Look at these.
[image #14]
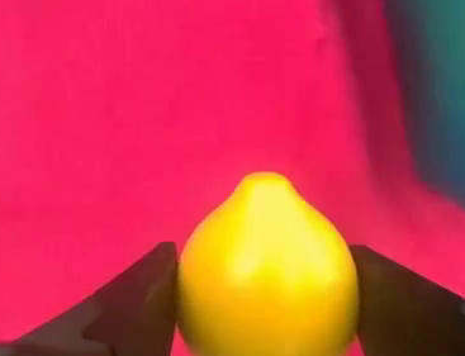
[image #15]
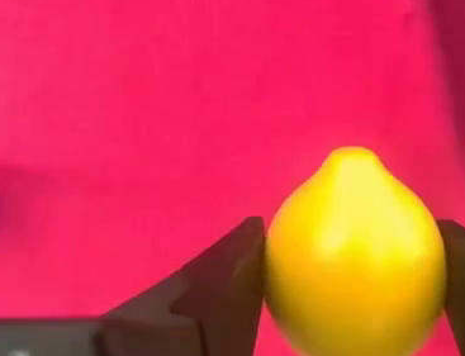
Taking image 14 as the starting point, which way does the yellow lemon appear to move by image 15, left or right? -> right
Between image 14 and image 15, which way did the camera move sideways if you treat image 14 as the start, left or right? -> left
